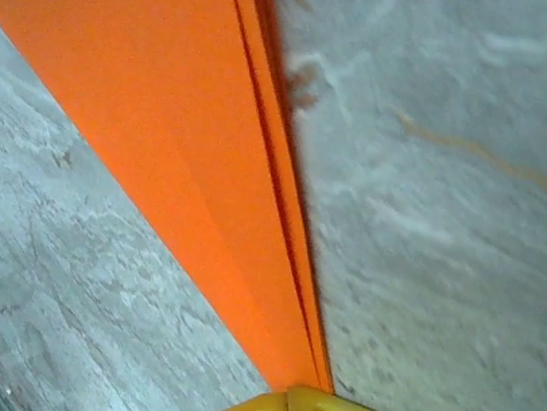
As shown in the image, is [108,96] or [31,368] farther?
[31,368]

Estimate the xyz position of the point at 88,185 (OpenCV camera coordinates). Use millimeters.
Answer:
(-46, -5, 131)

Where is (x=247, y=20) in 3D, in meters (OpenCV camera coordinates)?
(-0.004, -0.026, 0.074)

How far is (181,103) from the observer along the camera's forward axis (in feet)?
0.301

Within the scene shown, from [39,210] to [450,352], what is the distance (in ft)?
0.444

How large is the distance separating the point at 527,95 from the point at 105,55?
3.25 inches

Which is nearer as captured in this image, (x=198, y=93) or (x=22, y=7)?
(x=198, y=93)

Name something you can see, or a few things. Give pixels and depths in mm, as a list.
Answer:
- paper plane (147, 69): 96 mm

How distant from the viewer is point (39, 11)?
0.399ft

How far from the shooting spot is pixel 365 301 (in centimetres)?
7.5

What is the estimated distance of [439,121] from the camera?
0.059 m

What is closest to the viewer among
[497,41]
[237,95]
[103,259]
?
[497,41]

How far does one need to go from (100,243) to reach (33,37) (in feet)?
0.173

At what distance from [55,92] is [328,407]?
3.81 inches

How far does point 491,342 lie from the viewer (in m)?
0.062

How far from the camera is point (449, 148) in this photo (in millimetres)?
59

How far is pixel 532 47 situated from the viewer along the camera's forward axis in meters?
0.050

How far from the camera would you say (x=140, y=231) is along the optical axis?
11.8cm
